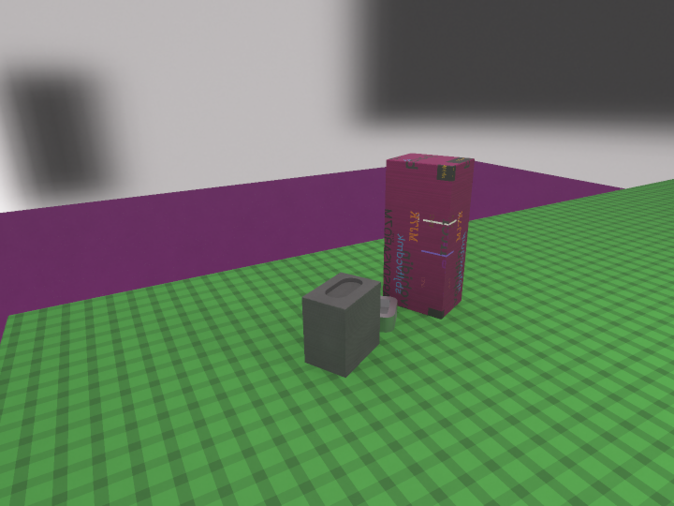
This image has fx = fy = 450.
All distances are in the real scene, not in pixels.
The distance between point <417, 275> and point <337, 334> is 0.157 meters.
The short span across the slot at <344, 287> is 0.024 meters.
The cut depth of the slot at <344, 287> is 0.005 meters.
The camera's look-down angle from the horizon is 21 degrees.
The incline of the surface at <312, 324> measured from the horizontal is 90 degrees.
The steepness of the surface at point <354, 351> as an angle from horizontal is 90 degrees.
